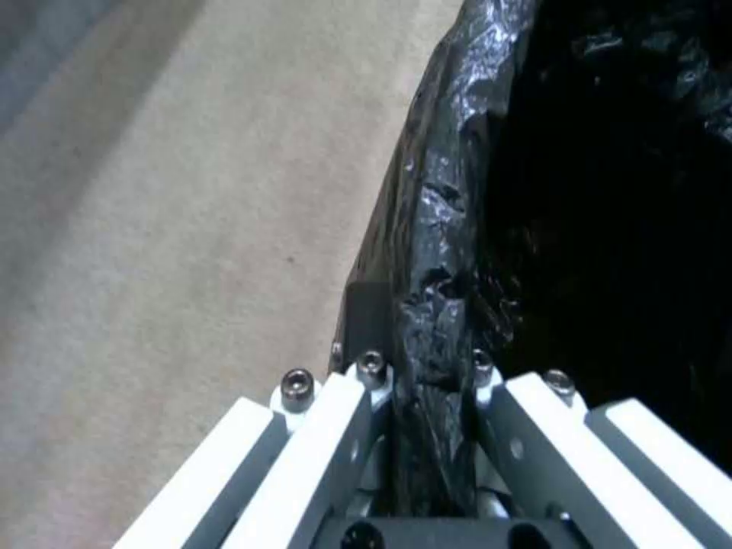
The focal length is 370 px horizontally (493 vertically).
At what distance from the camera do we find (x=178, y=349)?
416mm

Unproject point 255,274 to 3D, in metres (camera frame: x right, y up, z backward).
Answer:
(-0.136, 0.000, -0.459)

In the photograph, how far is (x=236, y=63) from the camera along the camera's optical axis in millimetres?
569

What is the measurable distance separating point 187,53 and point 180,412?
401 millimetres

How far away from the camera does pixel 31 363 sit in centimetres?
39.1

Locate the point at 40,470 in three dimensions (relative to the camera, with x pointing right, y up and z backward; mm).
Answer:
(-322, -145, -364)

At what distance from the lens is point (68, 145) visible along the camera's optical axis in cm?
46.6

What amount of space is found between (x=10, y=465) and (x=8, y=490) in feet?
0.06

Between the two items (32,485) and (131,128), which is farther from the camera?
(131,128)

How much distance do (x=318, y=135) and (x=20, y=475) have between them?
444 mm

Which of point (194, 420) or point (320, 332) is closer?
point (194, 420)

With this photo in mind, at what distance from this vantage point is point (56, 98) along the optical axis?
48.1cm

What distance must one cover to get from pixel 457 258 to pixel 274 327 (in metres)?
0.37

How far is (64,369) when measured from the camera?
39.5 centimetres

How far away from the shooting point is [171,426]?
1.280 feet

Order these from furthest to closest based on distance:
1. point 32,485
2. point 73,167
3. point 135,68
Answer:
point 135,68
point 73,167
point 32,485

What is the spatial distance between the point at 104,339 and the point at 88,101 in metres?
0.26

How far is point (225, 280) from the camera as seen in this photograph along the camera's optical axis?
44.9cm

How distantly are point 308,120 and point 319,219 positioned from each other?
0.13m

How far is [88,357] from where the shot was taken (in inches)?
15.83

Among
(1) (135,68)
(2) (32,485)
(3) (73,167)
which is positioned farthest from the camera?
(1) (135,68)

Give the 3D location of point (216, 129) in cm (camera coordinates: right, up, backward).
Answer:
(-21.2, 15.5, -52.3)
